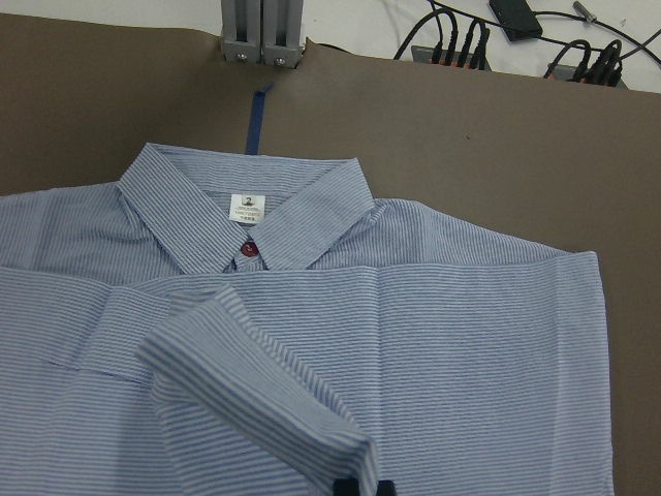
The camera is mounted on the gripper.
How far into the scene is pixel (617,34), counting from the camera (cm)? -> 64.8 cm.
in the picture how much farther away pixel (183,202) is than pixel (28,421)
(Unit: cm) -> 6.6 cm.
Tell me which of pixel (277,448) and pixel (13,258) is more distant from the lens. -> Pixel (13,258).
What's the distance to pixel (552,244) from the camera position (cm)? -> 39.2 cm.
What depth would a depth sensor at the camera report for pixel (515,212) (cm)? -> 39.9 cm.
